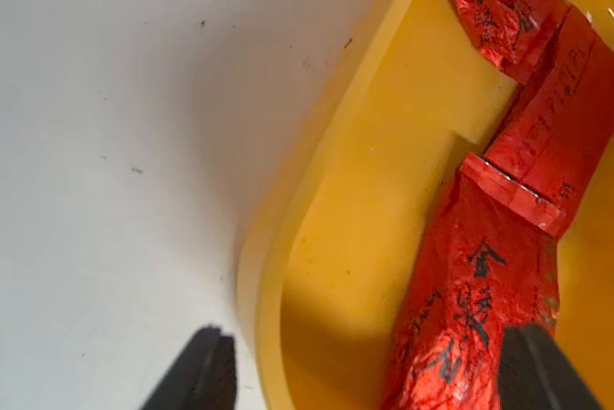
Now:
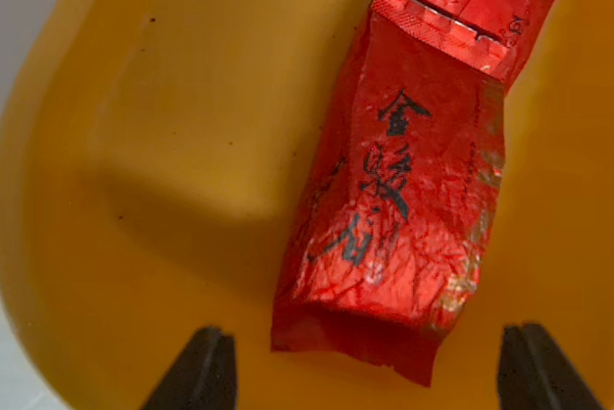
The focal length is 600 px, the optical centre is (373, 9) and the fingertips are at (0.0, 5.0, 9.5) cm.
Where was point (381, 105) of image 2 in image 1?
[469, 251]
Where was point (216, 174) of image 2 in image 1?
[338, 297]
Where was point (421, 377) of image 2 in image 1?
out of view
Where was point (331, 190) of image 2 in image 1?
[428, 318]
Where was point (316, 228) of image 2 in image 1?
[418, 349]
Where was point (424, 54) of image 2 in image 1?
[498, 211]
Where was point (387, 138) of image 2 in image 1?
[474, 279]
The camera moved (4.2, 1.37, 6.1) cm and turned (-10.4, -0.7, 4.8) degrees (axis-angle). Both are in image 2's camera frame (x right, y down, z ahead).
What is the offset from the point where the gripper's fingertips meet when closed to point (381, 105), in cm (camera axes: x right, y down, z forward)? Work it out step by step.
In image 1: (469, 251)
Lens distortion: small
With the camera's turn undone = (469, 251) rotated by (10.4, 0.7, -4.8) degrees = (486, 124)
Shift in x = 486 − 381 = 105 px
Pixels from centre = 486 − 373 = 113 px
Depth = (focal length × move right − pixels from centre × move ahead) ÷ shift = (600 × 4.2 − 113 × 6.1) ÷ 105 = (2520 − 689.3) ÷ 105 = 1830.7 ÷ 105 = 17.4 cm
Right of the camera ≈ 0.2 cm
Down from the camera ≈ 2.6 cm
Offset = (right, down, depth) − fingertips = (0.2, 2.6, 17.4) − (0.0, 5.0, 9.5) = (0.2, -2.4, 7.9) cm
Is that point where the fingertips would close? no
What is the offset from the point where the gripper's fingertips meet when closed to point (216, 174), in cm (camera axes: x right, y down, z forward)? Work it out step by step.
In image 1: (338, 297)
Lens distortion: small
With the camera's turn undone = (338, 297) rotated by (10.4, 0.7, -4.8) degrees = (366, 174)
Shift in x = 366 − 216 = 150 px
Pixels from centre = 366 − 373 = -7 px
Depth = (focal length × move right − pixels from centre × move ahead) ÷ shift = (600 × 4.2 − (-7) × 6.1) ÷ 150 = (2520 − (-42.7)) ÷ 150 = 2562.7 ÷ 150 = 17.1 cm
Right of the camera ≈ -4.5 cm
Down from the camera ≈ 4.4 cm
Offset = (right, down, depth) − fingertips = (-4.5, 4.4, 17.1) − (0.0, 5.0, 9.5) = (-4.5, -0.6, 7.6) cm
Is that point where the fingertips would close? no
